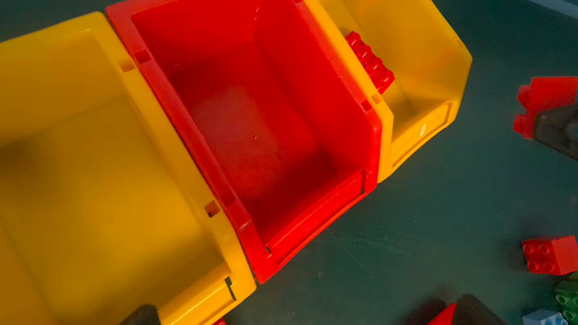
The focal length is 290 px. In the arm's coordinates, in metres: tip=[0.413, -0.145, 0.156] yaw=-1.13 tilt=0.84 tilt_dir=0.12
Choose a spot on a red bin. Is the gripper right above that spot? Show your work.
Red bin: at (342, 95)
Going straight down, the gripper lands at: (251, 272)
Offset right in the image ≈ 0.053 m
Offset up in the image ≈ 0.106 m
Image right, in the arm's axes = (cos(yaw), sin(yaw)) = (cos(-1.13), sin(-1.13)) = (0.427, -0.904)
Image up, in the arm's axes = (-sin(yaw), cos(yaw)) = (0.904, 0.427)
Move = offset right × image right + offset up × image up = 0.053 × (0.427, -0.904) + 0.106 × (0.904, 0.427) = (0.118, -0.003) m
Target = tip + move = (0.413, -0.145) + (0.118, -0.003) = (0.531, -0.148) m
Length of the move = √(0.118² + (-0.003)²) = 0.118 m
Lined up (within 0.02 m)? 0.118 ≥ 0.02, so no
